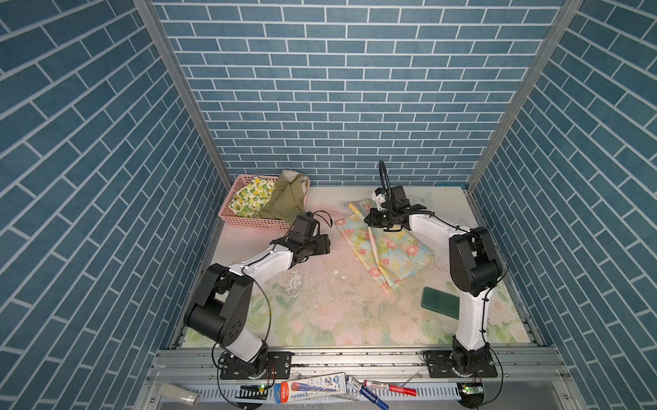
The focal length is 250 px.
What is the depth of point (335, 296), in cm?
89.1
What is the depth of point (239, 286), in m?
0.46
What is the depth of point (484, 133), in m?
1.06
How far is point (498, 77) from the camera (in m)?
0.89
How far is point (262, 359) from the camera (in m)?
0.67
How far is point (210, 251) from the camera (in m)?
1.06
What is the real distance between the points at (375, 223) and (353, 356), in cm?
43.0
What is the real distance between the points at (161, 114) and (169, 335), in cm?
72.1
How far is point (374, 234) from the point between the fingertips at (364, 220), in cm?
7.0
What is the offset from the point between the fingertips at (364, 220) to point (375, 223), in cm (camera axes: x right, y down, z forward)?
2.7, 0.5, -10.2
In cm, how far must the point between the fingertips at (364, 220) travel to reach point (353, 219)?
11.4
